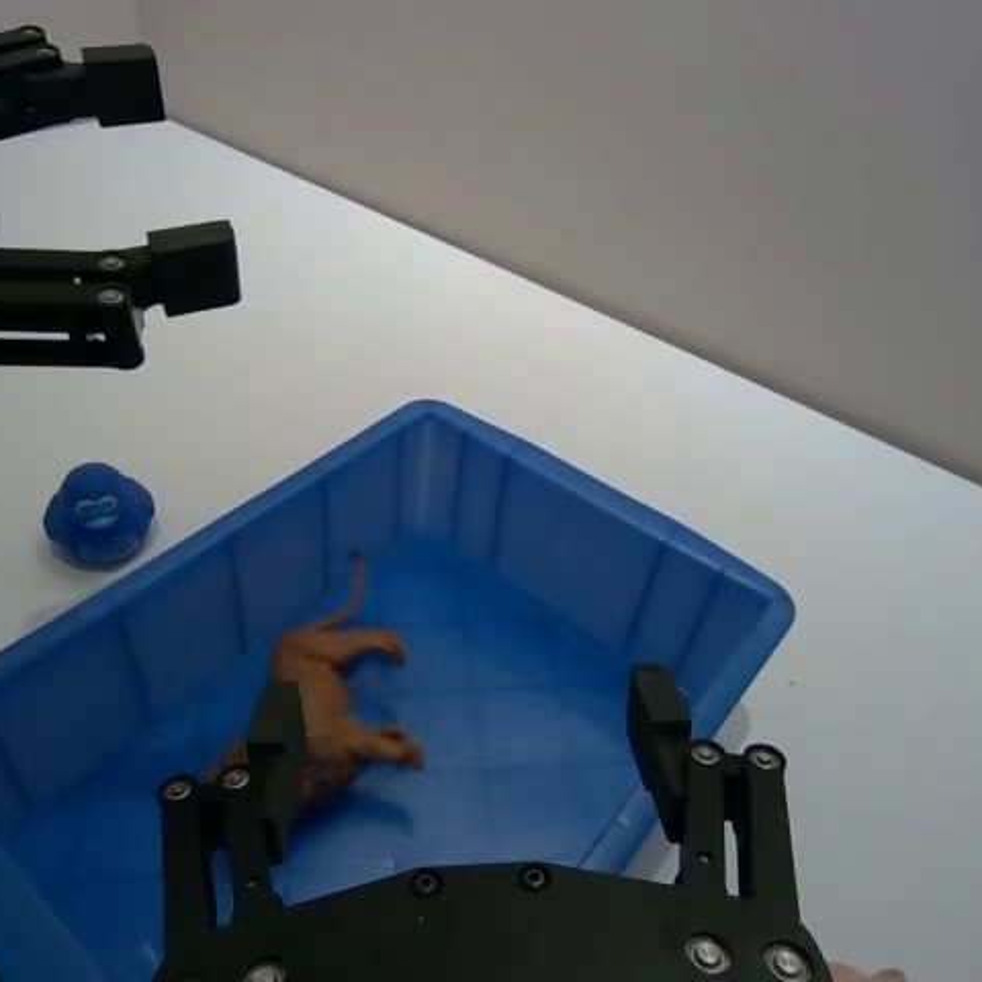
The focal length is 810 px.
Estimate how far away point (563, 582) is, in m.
0.347
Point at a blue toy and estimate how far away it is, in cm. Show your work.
Position in the image: (99, 512)
Edges: (76, 562), (121, 472)
Apparent size = sqrt((121 - 76)^2 + (562 - 472)^2) = 101 px
Real size: about 4.4 cm
Depth = focal length * real size / apparent size = 810 * 4.4 / 101 = 35.3 cm
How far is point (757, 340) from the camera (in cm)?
53.0
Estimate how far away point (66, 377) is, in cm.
47.0
